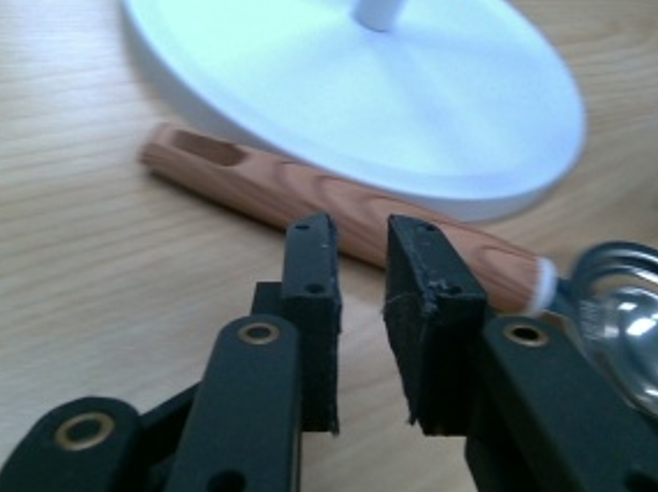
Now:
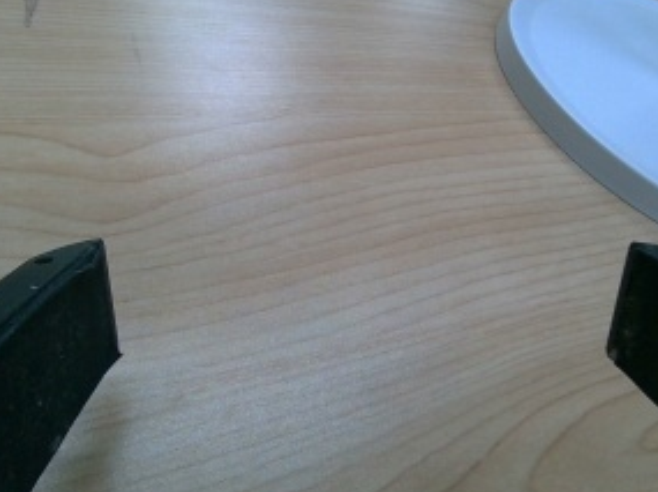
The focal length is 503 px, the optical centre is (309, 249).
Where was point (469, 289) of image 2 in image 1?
out of view
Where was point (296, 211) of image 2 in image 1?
out of view
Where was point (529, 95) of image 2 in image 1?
[132, 36]
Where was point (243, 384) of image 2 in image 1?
out of view
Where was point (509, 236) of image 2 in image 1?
[25, 225]
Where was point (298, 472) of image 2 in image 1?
out of view
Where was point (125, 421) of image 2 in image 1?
out of view
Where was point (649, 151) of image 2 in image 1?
[270, 90]
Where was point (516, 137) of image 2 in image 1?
[100, 90]
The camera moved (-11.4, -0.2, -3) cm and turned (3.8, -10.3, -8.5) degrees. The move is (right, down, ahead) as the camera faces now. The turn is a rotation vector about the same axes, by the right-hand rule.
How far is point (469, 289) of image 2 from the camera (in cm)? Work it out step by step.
Same point in image 1: out of view, so can't triangulate
Estimated depth ≈ 15.0 cm
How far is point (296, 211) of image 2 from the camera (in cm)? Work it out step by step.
Same point in image 1: out of view, so can't triangulate
Estimated depth ≈ 15.2 cm
